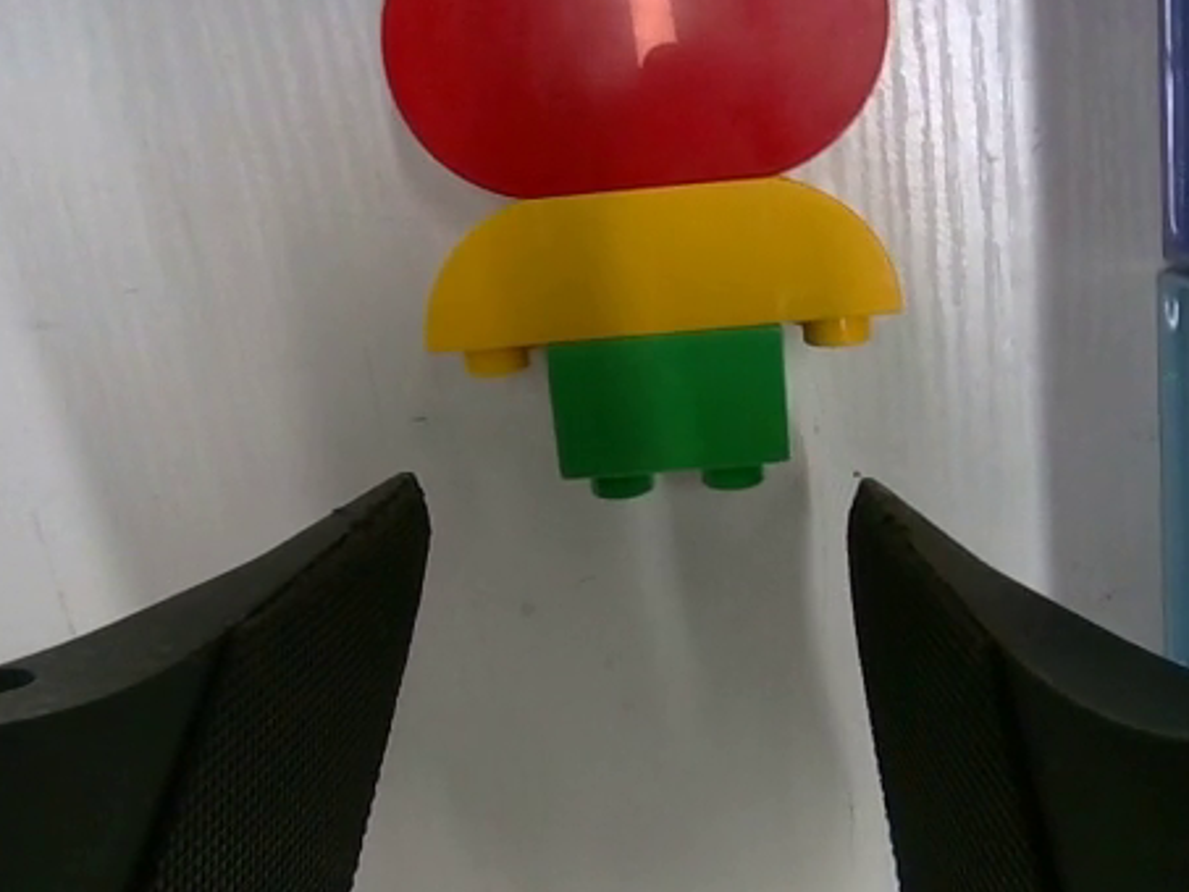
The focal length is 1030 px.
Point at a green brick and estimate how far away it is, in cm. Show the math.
Pixel: (683, 400)
Edges: (556, 424), (786, 405)
Size in pixels = √((786 - 556)² + (424 - 405)²) = 231 px
Actual size ≈ 3.3 cm
Depth = focal length × actual size / size in pixels = 1030 × 3.3 / 231 = 14.7 cm
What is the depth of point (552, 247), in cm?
13.9
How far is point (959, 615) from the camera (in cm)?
9.6
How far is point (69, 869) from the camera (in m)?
0.063
